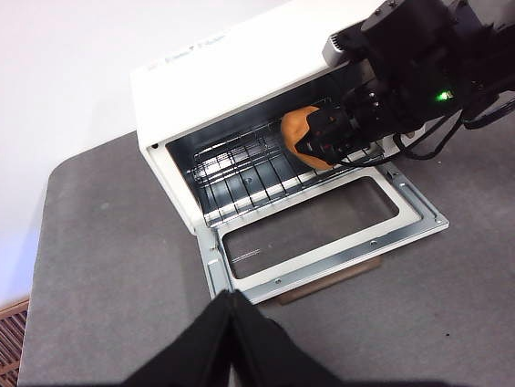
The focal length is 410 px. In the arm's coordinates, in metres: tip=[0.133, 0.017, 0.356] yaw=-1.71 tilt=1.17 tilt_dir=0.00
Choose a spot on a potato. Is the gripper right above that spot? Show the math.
Potato: pixel (298, 135)
Where the gripper would land: below the image
Offset right in the image ≈ 0.024 m
Offset up in the image ≈ 0.383 m
Image right, in the arm's axes = (cos(yaw), sin(yaw)) = (cos(-1.71), sin(-1.71)) = (-0.139, -0.990)
Image up, in the arm's axes = (-sin(yaw), cos(yaw)) = (0.990, -0.139)
Move = offset right × image right + offset up × image up = 0.024 × (-0.139, -0.990) + 0.383 × (0.990, -0.139) = (0.376, -0.077) m
Target = tip + move = (0.133, 0.017) + (0.376, -0.077) = (0.509, -0.060) m
Length of the move = √(0.376² + (-0.077)²) = 0.384 m
Lined up (within 0.02 m)? 0.384 ≥ 0.02, so no
